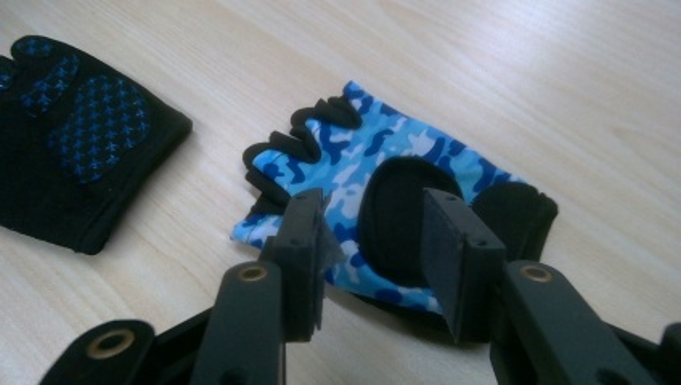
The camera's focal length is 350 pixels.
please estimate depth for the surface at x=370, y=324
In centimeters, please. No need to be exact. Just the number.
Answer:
13
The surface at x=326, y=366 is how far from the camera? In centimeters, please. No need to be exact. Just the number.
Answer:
12
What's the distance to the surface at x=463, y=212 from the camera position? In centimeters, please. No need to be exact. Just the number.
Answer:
8
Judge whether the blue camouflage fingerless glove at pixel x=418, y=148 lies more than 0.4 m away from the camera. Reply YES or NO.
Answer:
NO
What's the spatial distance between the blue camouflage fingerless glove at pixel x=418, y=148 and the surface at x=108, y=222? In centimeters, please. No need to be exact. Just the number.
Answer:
13
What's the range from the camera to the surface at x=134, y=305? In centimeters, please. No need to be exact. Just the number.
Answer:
13
